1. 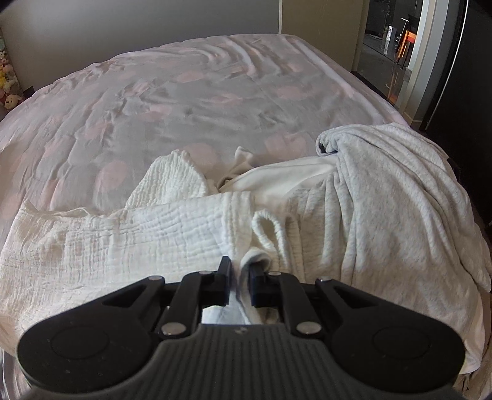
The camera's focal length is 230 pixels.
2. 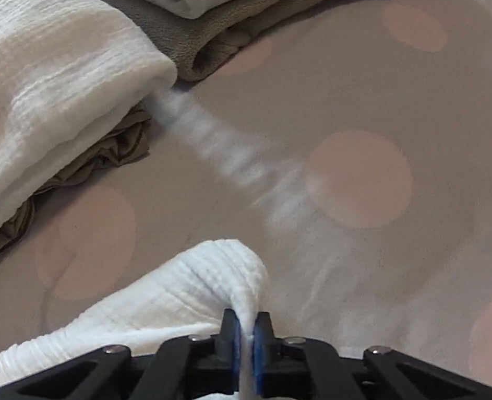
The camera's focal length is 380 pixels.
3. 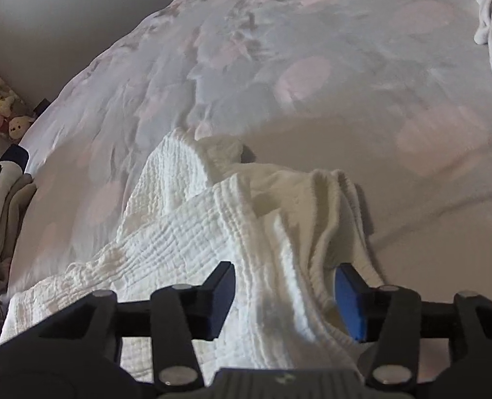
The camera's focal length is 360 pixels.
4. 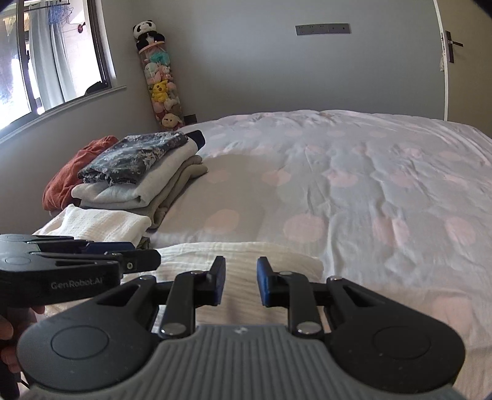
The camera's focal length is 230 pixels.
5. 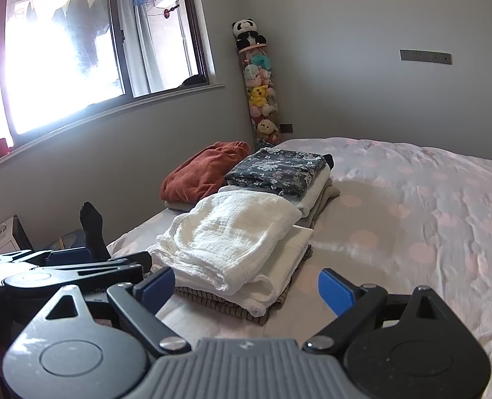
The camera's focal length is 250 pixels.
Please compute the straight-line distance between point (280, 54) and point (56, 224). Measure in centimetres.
Roughly 222.9 cm.
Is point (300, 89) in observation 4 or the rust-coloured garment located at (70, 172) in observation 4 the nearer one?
The rust-coloured garment located at (70, 172) in observation 4 sits closer.
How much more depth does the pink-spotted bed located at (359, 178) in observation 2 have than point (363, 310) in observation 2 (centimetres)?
About 3.9 cm.
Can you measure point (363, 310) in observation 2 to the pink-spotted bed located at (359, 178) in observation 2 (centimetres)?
Around 8.5 cm.
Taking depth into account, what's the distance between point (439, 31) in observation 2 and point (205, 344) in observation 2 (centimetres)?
They're about 36.2 cm apart.
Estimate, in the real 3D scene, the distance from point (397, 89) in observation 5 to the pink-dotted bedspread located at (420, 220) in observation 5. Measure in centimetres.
Approximately 155.4 cm.
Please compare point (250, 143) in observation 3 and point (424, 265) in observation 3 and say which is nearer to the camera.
The closer one is point (424, 265) in observation 3.
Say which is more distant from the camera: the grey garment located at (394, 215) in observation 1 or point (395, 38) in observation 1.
I'd go with point (395, 38) in observation 1.
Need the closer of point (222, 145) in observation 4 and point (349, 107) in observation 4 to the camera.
Point (222, 145) in observation 4, I think.
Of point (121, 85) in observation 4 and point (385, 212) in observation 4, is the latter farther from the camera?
no
